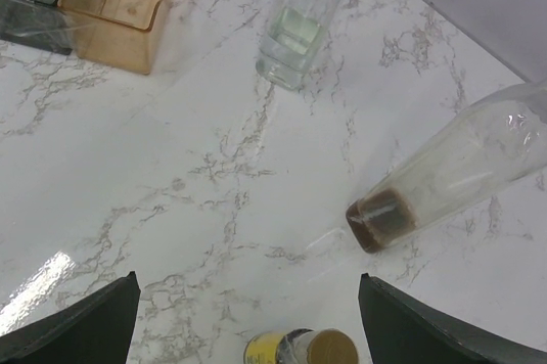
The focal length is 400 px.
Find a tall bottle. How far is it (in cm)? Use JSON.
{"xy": [509, 135], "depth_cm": 22.5}
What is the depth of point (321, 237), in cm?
39.5
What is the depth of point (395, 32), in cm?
50.0
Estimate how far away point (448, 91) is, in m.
0.487
